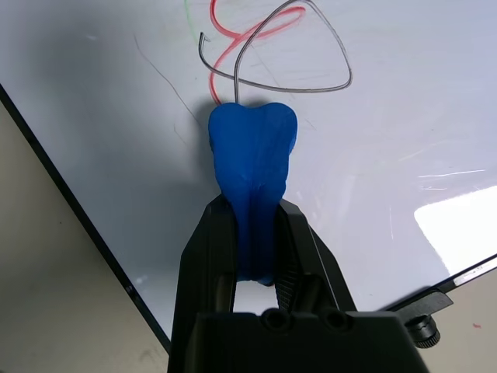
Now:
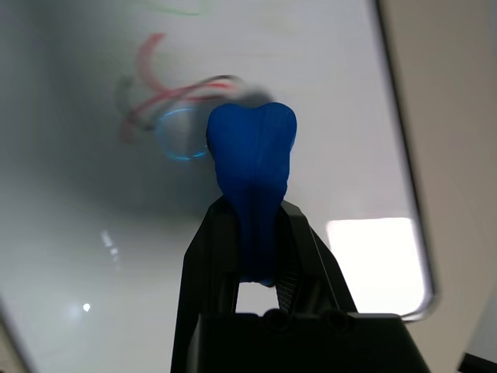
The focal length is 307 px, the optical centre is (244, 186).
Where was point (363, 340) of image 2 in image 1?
on the gripper
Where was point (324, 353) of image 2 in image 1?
on the gripper
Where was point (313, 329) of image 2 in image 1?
on the gripper
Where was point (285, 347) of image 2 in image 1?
on the gripper
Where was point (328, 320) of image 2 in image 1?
on the gripper
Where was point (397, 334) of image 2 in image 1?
on the gripper
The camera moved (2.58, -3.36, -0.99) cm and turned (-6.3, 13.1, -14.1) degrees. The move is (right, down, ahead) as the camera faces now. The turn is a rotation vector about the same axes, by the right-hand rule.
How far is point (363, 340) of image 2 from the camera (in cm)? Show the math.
In image 1: it moves with the camera, so can't triangulate
Estimated depth ≈ 6.4 cm
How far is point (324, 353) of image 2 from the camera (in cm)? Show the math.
In image 1: it moves with the camera, so can't triangulate
Estimated depth ≈ 6.1 cm
